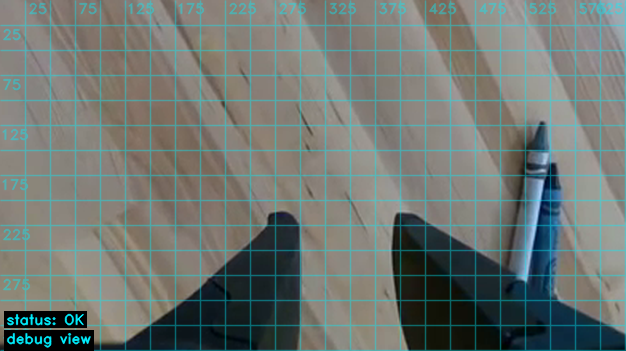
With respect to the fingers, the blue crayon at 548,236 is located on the right.
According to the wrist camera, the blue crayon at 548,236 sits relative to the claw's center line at 6 cm down.
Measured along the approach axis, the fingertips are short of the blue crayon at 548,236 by 11 cm.
